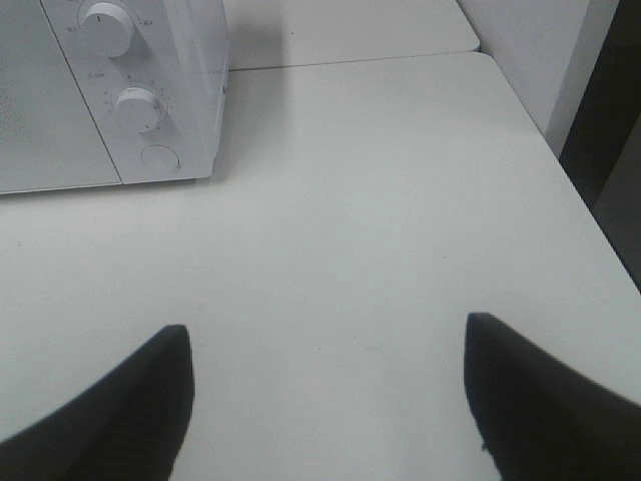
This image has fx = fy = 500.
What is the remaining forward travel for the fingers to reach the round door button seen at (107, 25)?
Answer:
0.308 meters
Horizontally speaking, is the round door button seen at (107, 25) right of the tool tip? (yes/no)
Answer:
No
